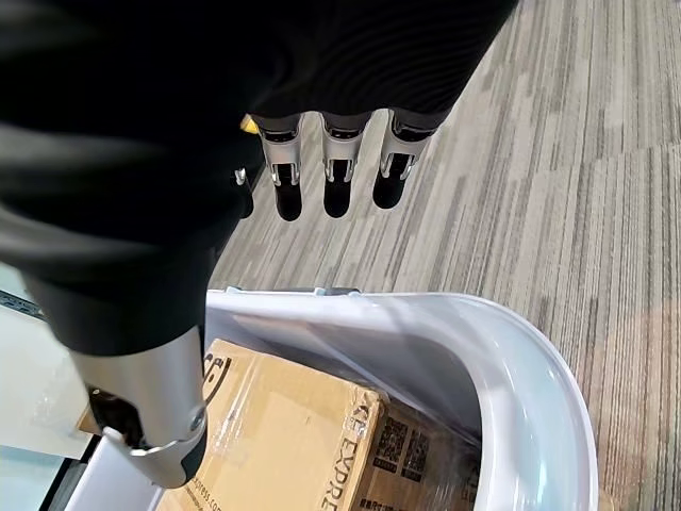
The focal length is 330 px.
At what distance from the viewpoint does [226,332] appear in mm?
341

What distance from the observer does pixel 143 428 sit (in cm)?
7.1

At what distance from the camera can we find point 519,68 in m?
0.808

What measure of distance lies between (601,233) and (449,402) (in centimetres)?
48.5

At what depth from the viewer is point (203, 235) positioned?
5.7cm

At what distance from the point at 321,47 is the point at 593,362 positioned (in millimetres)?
555

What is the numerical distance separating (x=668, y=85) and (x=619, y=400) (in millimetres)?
533

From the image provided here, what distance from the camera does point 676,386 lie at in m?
0.384

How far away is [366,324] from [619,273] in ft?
1.640

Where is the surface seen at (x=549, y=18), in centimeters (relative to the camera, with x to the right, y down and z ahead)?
(54.9, -61.7, 81.4)

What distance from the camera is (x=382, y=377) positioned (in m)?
0.222

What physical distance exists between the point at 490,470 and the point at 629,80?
826mm

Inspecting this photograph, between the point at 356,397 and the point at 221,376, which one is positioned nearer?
the point at 356,397

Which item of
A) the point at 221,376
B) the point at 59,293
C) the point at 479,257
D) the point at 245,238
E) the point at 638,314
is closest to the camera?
the point at 59,293

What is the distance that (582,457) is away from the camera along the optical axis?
0.090m

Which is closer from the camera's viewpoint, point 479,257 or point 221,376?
point 221,376

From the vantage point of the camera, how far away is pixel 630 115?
22.56 inches

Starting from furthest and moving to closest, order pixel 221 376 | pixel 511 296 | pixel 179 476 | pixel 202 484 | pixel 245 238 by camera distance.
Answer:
pixel 245 238, pixel 511 296, pixel 221 376, pixel 202 484, pixel 179 476

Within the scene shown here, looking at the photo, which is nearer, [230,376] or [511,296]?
[230,376]

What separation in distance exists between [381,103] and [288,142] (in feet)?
0.229

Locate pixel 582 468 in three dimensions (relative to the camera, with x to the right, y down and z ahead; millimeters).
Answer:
(68, 52, 89)

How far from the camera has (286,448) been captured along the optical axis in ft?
0.697

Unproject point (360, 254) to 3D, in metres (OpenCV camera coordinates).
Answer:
(0.095, -0.045, 0.893)
